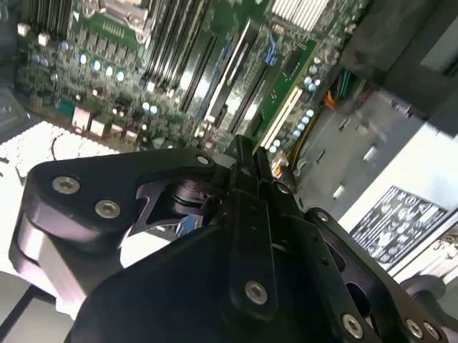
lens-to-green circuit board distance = 31.0 cm
